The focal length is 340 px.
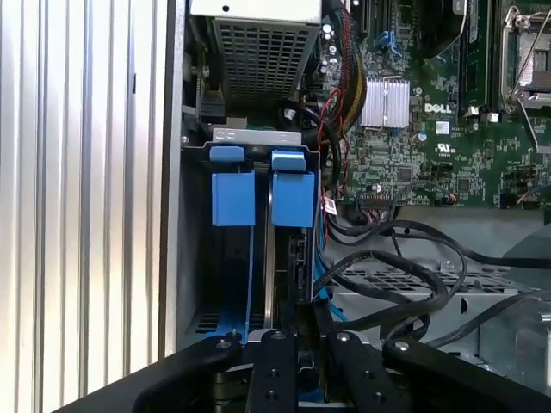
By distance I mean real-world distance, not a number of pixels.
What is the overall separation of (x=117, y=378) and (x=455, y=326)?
0.285 m

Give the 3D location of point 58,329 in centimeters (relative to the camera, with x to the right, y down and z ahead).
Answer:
(-19.2, 10.4, 29.8)

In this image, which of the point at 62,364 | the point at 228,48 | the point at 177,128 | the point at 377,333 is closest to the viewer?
the point at 177,128

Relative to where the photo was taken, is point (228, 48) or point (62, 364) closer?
point (228, 48)

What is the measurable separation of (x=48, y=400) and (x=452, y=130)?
0.442 m

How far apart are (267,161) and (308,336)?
90 mm

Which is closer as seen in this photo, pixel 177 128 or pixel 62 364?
pixel 177 128

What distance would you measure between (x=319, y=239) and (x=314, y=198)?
60 millimetres

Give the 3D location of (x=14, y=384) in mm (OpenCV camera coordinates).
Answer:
(-226, 150, 293)

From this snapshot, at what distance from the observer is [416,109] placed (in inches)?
12.57

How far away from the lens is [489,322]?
23.0 centimetres

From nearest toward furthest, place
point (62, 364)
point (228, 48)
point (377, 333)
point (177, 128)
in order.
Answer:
point (177, 128) → point (228, 48) → point (377, 333) → point (62, 364)

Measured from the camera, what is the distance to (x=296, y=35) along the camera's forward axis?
174mm

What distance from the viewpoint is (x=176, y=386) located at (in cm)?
8.8

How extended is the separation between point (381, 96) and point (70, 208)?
298 millimetres

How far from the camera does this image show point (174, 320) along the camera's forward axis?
0.511 feet

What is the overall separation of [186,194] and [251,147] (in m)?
0.041

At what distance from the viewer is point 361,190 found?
31.6 cm

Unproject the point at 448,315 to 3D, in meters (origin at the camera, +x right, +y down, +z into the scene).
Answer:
(0.124, 0.074, 0.241)

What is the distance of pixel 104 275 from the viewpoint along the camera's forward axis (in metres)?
0.303

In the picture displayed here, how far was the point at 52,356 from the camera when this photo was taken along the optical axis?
0.975 feet

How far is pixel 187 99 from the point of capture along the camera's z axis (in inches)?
7.03

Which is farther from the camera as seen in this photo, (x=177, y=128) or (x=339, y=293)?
(x=339, y=293)
